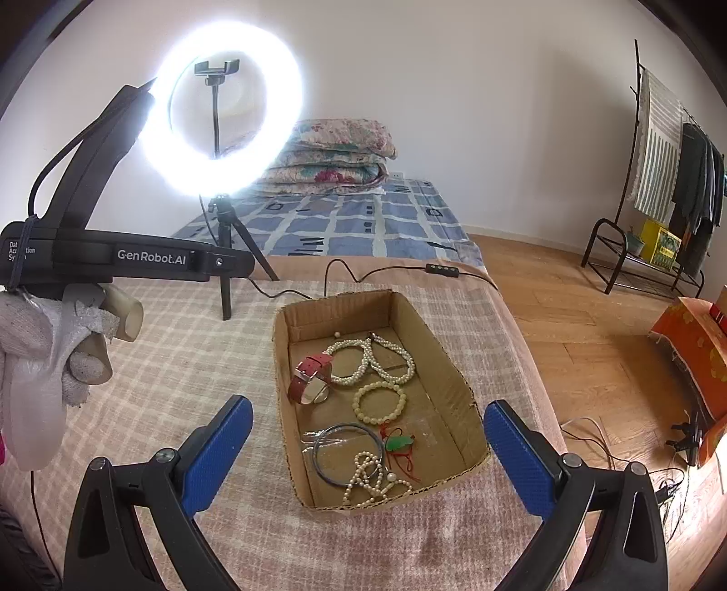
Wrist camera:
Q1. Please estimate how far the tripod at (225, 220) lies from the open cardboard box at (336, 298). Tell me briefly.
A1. Around 0.233 meters, point to point.

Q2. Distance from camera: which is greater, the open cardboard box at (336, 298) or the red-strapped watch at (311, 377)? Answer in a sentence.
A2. The open cardboard box is further.

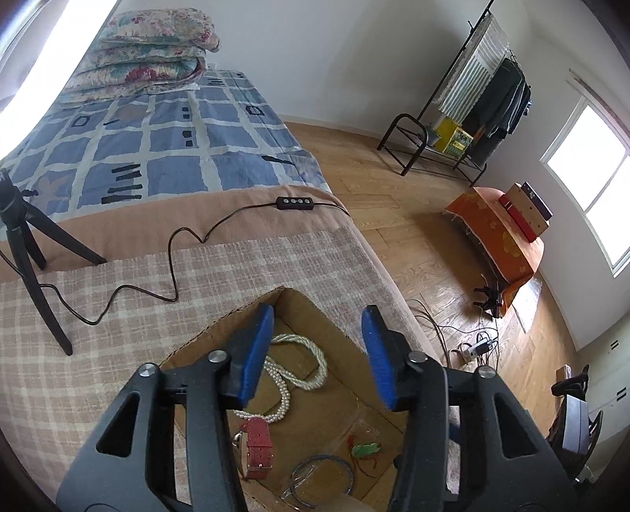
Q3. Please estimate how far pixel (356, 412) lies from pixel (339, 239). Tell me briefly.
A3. Around 0.270 meters, point to point.

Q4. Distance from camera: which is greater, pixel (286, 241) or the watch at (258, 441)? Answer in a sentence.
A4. Pixel (286, 241) is further.

